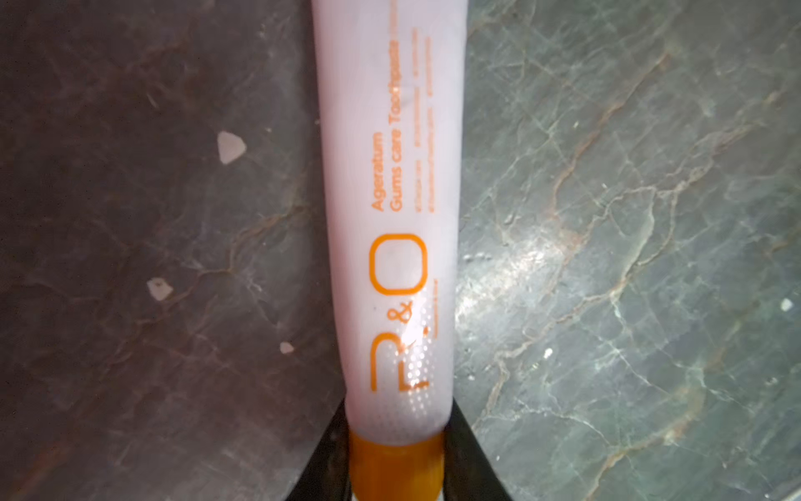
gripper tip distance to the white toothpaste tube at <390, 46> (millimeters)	100
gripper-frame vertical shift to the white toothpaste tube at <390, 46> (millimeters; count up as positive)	98
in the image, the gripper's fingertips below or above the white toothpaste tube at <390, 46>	below
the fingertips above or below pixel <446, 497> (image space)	above
